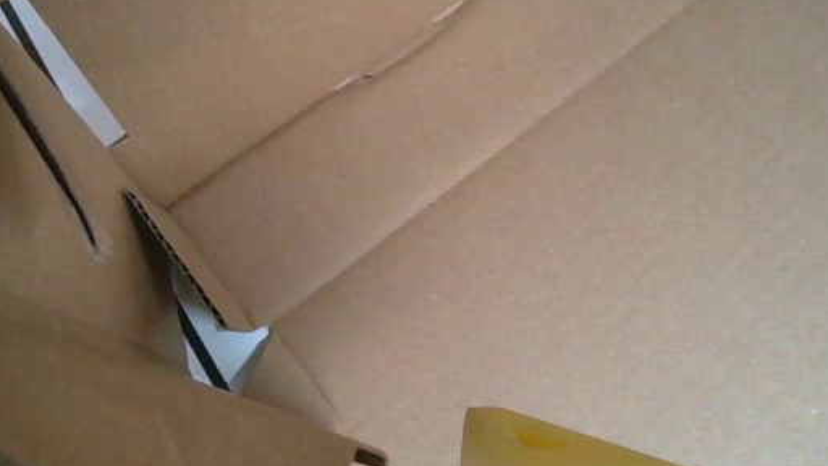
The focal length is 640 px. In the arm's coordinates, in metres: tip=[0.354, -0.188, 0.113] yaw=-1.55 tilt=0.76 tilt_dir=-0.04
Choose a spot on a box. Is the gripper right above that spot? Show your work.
Box: at (474, 94)
Where the gripper would land: (316, 417)
Gap right in the image ≈ 0.053 m
Gap up in the image ≈ 0.106 m
Image right, in the arm's axes = (cos(yaw), sin(yaw)) = (cos(-1.55), sin(-1.55)) = (0.021, -1.000)
Image up, in the arm's axes = (-sin(yaw), cos(yaw)) = (1.000, 0.021)
Move = gap right × image right + gap up × image up = 0.053 × (0.021, -1.000) + 0.106 × (1.000, 0.021) = (0.107, -0.051) m
Goal = tip + move = (0.354, -0.188) + (0.107, -0.051) = (0.461, -0.239) m
Distance to move = √(0.107² + (-0.051)²) = 0.119 m
Lined up (within 0.02 m)? 0.119 ≥ 0.02, so no
